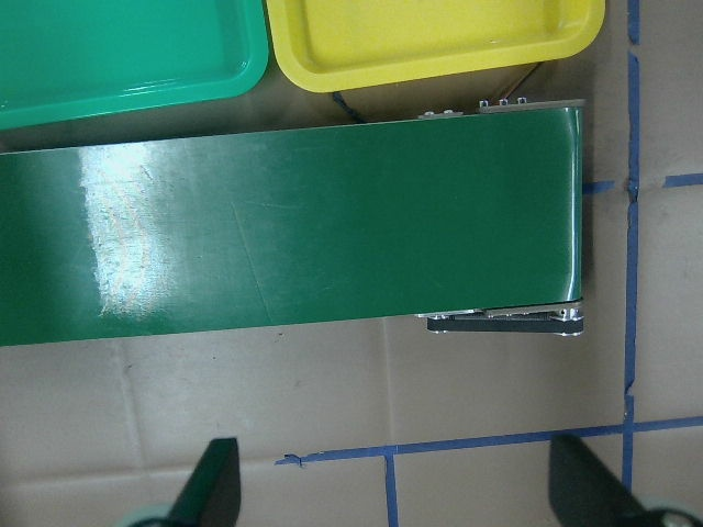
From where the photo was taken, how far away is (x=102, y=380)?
1.579 ft

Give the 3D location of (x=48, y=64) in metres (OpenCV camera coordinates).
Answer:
(-0.261, -0.166, 0.426)

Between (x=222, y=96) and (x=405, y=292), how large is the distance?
215mm

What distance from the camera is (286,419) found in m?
0.493

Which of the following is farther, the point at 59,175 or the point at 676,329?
the point at 676,329

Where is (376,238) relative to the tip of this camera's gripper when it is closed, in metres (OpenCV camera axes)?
(0.003, -0.076, 0.229)

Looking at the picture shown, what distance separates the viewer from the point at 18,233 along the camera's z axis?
382 mm

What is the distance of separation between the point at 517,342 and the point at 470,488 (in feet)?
0.524

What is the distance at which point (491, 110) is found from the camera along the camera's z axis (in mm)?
375

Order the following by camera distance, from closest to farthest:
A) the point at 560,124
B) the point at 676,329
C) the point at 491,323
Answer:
the point at 560,124 → the point at 491,323 → the point at 676,329

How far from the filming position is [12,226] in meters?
0.381

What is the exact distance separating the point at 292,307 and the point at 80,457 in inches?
11.37

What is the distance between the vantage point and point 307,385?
1.596ft

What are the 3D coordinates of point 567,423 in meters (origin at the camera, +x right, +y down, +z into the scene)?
(0.207, 0.161, 0.501)

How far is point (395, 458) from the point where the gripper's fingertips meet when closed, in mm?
372

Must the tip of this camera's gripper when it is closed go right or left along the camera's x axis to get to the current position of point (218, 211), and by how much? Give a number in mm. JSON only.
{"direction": "left", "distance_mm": 116}

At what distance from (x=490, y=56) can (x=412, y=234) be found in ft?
0.521

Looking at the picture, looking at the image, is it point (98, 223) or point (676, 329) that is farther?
point (676, 329)

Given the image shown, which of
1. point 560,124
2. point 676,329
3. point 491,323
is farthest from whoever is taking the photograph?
point 676,329

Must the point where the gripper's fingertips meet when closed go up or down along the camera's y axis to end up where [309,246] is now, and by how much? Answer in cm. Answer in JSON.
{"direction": "up", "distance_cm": 7.1}

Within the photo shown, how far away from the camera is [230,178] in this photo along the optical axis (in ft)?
1.240

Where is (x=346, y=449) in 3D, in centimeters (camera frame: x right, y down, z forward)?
(-1.1, 18.7, 50.1)

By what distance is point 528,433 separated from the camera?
1.646 feet

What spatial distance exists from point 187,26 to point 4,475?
1.526 ft

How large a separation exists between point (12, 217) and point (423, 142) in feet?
1.025

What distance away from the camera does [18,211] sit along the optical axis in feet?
1.242
